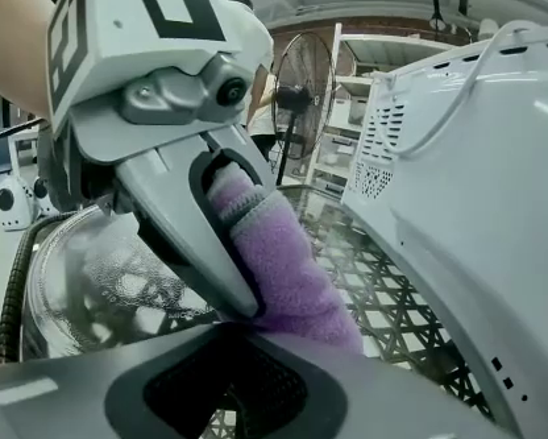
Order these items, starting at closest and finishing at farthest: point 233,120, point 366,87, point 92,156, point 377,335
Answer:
point 92,156 → point 233,120 → point 377,335 → point 366,87

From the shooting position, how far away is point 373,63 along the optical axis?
73.13 inches

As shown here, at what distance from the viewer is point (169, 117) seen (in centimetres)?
9.1

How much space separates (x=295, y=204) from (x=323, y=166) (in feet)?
5.373

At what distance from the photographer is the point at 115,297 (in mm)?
115

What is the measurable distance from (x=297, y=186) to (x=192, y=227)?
490mm

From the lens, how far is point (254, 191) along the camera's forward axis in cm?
11.0

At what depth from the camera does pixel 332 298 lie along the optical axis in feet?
0.378

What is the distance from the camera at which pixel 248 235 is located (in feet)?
0.346

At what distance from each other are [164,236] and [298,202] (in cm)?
38.5

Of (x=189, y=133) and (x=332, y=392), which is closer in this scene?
(x=332, y=392)

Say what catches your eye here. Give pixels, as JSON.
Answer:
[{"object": "glass turntable plate", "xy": [99, 277]}]

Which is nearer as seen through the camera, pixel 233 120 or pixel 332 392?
pixel 332 392

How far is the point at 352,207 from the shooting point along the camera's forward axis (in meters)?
0.346

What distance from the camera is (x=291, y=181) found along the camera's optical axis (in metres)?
2.071

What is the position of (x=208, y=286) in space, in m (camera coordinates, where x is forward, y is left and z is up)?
(0.100, 0.035, -0.037)

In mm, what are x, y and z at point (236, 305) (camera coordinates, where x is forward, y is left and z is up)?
(104, 20, -48)

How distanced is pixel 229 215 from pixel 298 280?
5.3 cm
